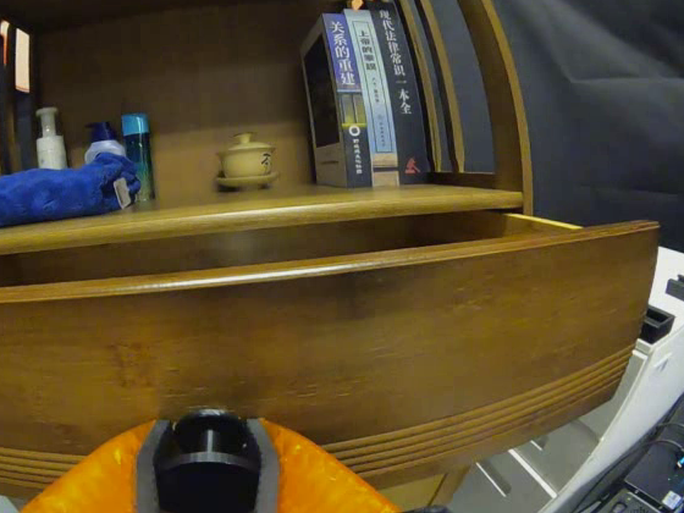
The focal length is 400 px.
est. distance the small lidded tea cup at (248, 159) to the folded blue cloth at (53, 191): 28 centimetres.
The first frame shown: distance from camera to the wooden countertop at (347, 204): 30 centimetres.
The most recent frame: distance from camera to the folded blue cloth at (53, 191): 32 centimetres.
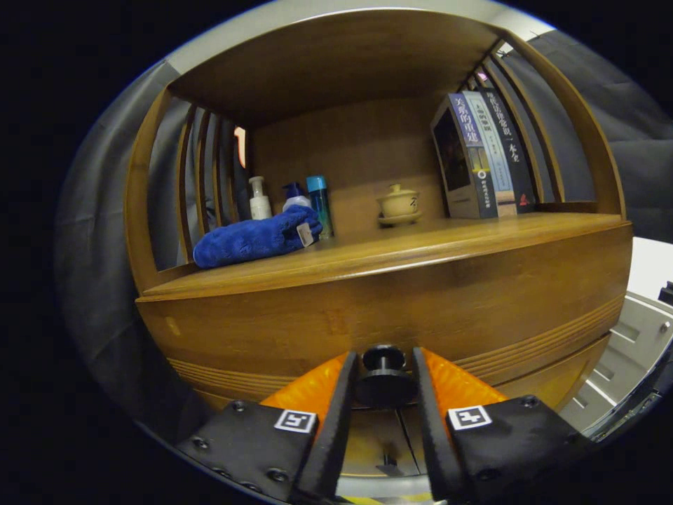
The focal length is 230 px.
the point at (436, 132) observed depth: 39 centimetres.
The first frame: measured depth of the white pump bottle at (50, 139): 48 centimetres.
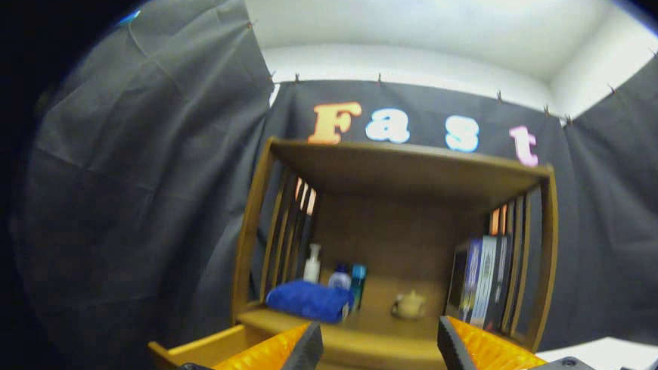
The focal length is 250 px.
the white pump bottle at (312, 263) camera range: 72 centimetres.
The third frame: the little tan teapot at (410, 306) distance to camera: 55 centimetres.
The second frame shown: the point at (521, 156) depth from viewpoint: 25 centimetres.
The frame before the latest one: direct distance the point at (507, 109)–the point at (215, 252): 55 centimetres.
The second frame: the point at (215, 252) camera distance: 31 centimetres.
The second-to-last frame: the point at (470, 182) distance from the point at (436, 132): 19 centimetres.
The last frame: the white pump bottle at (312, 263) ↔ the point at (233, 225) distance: 68 centimetres.
